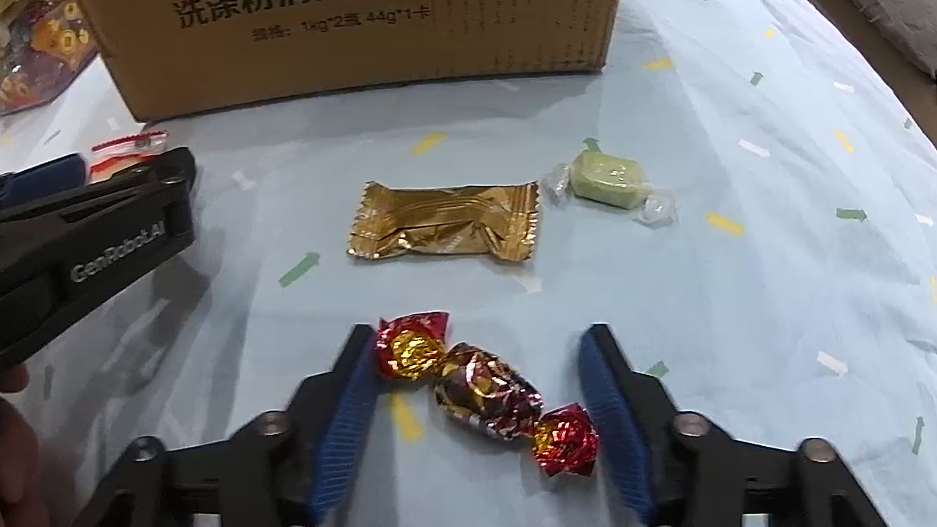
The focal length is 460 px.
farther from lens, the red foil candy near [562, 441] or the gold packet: gold packet
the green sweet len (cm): 2.8
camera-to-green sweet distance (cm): 15.2
